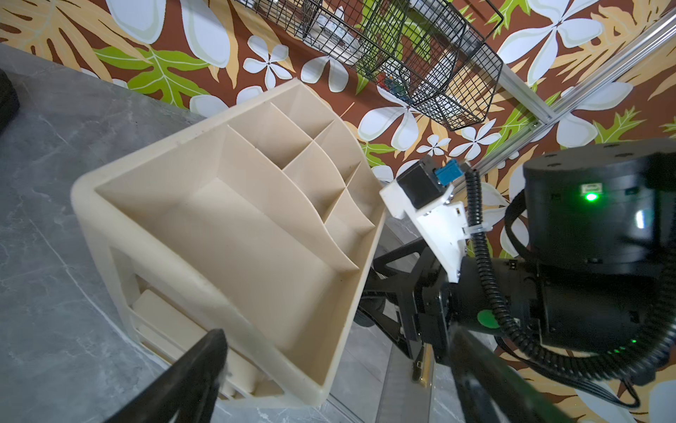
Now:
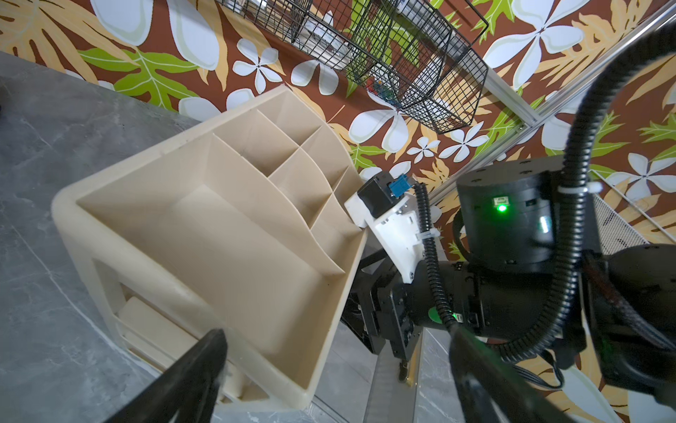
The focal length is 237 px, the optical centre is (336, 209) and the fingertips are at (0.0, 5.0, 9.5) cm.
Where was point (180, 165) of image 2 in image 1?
[195, 156]
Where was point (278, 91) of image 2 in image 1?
[291, 84]
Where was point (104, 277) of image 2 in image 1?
[120, 267]
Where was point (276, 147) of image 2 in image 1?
[289, 140]
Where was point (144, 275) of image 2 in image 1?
[161, 265]
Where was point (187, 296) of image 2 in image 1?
[204, 287]
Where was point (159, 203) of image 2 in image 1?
[174, 194]
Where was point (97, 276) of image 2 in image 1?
[114, 266]
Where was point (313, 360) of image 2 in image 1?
[328, 357]
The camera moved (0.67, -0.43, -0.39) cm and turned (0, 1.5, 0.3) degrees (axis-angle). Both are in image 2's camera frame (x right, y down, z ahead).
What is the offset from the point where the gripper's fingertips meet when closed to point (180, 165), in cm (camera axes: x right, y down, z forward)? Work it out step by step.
Match in image 1: (195, 156)
Lens distortion: small
With the camera's turn undone = (195, 156) rotated by (0, -1.5, -0.3) degrees = (186, 156)
Shift in y = 156 - 165 = -9 px, too small to triangulate
Depth ≈ 15.5 cm
Right of the camera ≈ -10.2 cm
Down from the camera ≈ -2.7 cm
From the fingertips = (right, down, depth) - fingertips = (-10.2, -2.7, 15.5) - (0.0, 5.0, 9.5) = (-10.2, -7.7, 6.0) cm
Between the fingers? no
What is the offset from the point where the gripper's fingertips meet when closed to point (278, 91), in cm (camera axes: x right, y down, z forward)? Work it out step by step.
Match in image 1: (291, 84)
Lens distortion: small
With the camera's turn undone = (291, 84) rotated by (0, -1.5, -0.3) degrees = (284, 84)
Shift in y = 84 - 91 = -7 px, too small to triangulate
Depth ≈ 23.0 cm
Right of the camera ≈ -5.6 cm
Down from the camera ≈ -10.7 cm
From the fingertips = (right, down, depth) - fingertips = (-5.6, -10.7, 23.0) - (0.0, 5.0, 9.5) = (-5.6, -15.7, 13.5) cm
Between the fingers? no
